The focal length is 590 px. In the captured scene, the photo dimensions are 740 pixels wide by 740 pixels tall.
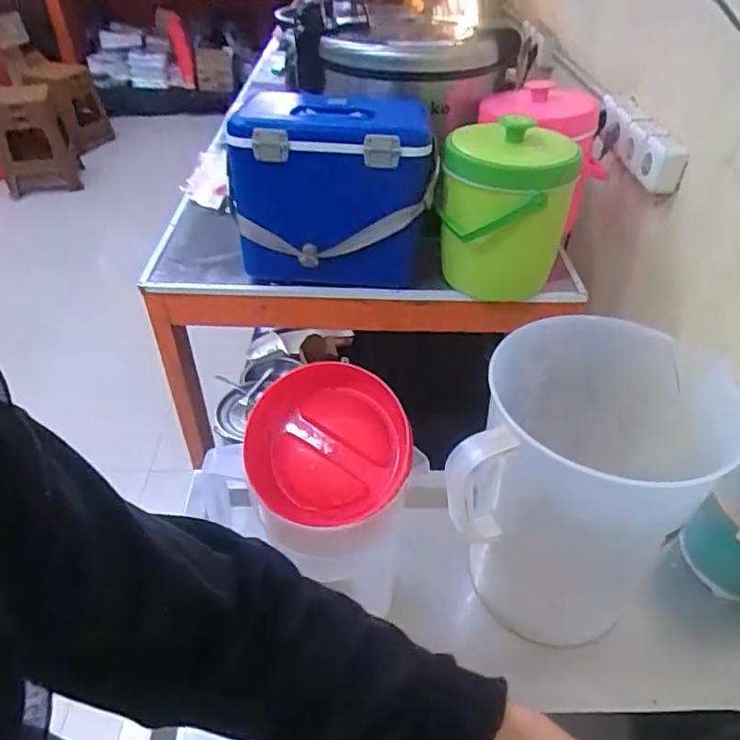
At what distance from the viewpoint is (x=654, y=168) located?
3.306 feet

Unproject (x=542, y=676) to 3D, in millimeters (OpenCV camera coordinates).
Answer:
(165, 294, 566)

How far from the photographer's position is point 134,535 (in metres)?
0.322

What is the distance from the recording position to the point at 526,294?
40.98 inches

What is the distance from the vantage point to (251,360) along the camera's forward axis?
1872mm

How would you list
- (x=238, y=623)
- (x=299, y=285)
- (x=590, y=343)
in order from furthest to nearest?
(x=299, y=285), (x=590, y=343), (x=238, y=623)

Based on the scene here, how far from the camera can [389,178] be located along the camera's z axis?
0.937 m

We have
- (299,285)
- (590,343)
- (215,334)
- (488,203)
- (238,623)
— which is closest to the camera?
(238,623)

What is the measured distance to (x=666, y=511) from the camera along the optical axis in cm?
45.6

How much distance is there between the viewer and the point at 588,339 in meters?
0.535

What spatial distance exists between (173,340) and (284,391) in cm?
73.4

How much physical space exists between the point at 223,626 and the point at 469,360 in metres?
0.851

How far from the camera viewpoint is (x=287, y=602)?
1.291ft

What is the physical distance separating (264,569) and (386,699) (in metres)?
0.115

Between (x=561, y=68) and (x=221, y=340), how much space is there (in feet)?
4.115

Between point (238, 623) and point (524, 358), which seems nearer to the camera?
point (238, 623)

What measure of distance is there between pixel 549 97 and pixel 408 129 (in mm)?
317

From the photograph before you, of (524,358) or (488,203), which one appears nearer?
(524,358)

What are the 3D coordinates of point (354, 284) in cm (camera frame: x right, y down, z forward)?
(-2.7, -15.3, 105.6)

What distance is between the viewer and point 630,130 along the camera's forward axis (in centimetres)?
106.0

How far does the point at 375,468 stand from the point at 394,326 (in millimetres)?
664

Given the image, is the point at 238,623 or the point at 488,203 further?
the point at 488,203

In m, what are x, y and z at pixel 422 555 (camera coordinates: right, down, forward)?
(0.057, 0.202, 0.647)
